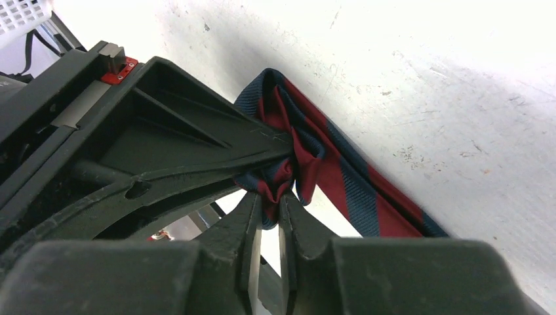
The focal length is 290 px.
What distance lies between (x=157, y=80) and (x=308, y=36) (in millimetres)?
75

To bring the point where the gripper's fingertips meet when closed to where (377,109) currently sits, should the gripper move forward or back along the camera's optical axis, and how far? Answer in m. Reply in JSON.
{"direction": "back", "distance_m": 0.029}

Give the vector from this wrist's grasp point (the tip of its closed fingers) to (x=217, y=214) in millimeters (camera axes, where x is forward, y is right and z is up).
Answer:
(229, -75, -58)

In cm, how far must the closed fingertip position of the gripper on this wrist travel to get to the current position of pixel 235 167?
2.7

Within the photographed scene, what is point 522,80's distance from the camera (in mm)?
81

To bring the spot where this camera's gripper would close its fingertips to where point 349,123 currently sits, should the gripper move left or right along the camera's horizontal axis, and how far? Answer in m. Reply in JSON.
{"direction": "right", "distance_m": 0.038}

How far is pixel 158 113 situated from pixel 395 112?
0.330ft

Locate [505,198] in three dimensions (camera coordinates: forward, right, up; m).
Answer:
(0.101, 0.083, -0.015)

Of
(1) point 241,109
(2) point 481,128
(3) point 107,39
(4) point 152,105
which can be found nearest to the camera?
(2) point 481,128

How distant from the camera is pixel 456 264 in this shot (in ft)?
0.10

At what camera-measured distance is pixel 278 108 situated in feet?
0.50

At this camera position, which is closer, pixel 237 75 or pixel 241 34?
pixel 241 34

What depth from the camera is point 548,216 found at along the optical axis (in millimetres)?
95

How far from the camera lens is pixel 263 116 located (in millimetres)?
156

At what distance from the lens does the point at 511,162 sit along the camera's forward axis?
0.308ft

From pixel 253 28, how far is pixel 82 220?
0.380ft

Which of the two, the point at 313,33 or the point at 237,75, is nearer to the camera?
the point at 313,33

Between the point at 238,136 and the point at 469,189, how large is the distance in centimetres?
10.2

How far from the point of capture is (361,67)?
11.5 cm

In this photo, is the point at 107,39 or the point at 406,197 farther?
the point at 107,39

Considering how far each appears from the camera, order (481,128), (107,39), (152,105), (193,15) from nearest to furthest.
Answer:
(481,128)
(152,105)
(193,15)
(107,39)

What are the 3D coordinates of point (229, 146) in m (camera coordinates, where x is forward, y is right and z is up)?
(0.135, -0.022, 0.005)

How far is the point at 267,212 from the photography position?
137mm

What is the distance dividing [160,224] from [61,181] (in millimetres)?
54

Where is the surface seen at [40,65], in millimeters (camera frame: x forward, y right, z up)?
(528, -442, 173)

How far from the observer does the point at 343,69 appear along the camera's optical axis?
12.2cm

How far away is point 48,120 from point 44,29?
509mm
